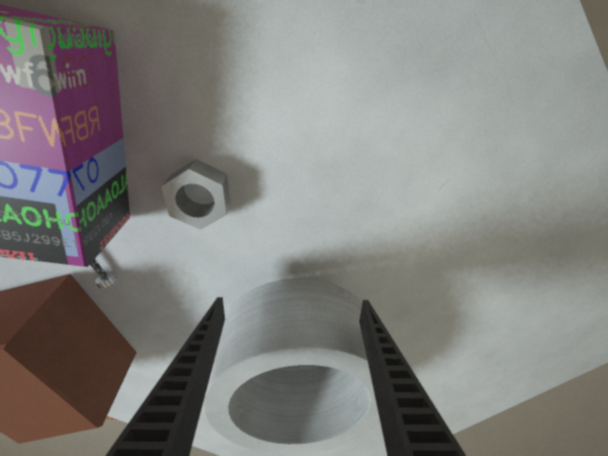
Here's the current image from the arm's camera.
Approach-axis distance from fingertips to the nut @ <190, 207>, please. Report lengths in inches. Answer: 0.7 in.
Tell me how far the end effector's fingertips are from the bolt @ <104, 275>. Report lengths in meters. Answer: 0.102 m.
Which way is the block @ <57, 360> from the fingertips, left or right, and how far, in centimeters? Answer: Left by 11.3 cm.
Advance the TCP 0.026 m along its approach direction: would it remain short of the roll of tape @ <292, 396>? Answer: Nope.
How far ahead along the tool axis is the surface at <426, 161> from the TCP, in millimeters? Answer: 28 mm.
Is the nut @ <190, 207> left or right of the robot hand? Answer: Left.
